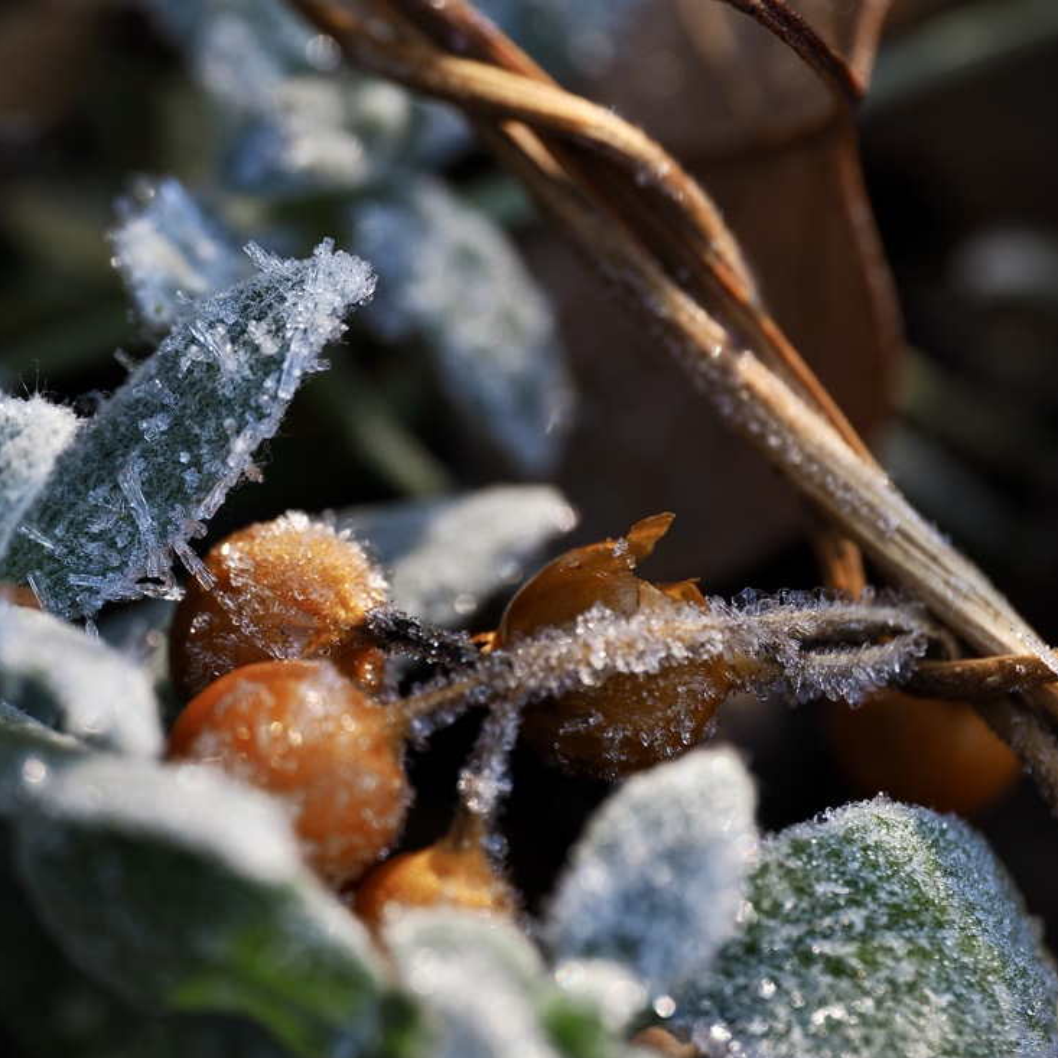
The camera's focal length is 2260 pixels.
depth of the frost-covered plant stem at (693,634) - 3 inches.
